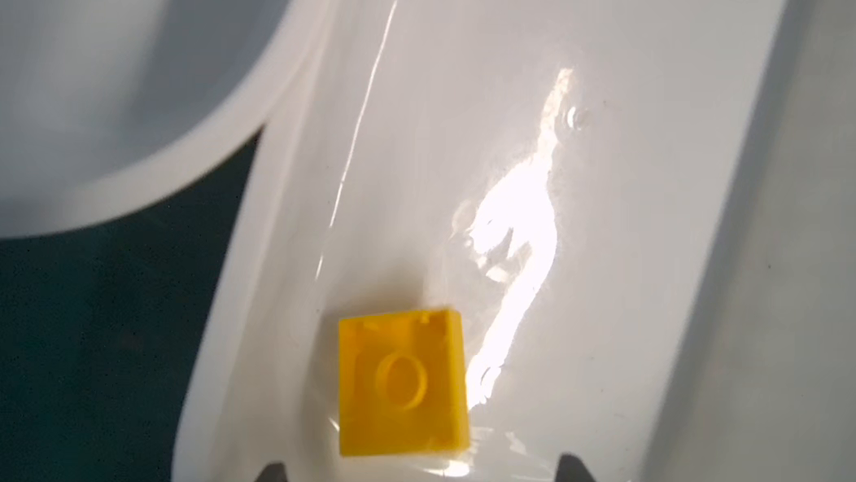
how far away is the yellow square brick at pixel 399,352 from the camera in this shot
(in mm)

121 mm

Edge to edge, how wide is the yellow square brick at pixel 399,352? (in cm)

2.8 cm

